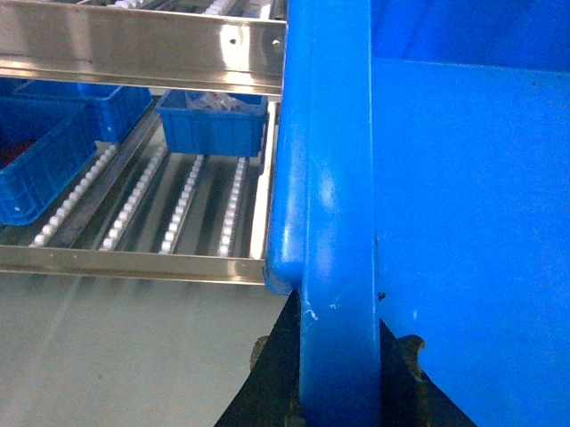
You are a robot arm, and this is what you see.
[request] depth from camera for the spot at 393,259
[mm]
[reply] around 230 mm
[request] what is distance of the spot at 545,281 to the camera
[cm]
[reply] around 23.1 cm
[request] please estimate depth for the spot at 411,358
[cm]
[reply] around 6.6 cm
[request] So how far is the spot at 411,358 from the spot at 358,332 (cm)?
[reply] around 1.1 cm
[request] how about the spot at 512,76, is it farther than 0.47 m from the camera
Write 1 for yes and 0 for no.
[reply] 0
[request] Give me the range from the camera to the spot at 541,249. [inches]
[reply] around 9.4 in
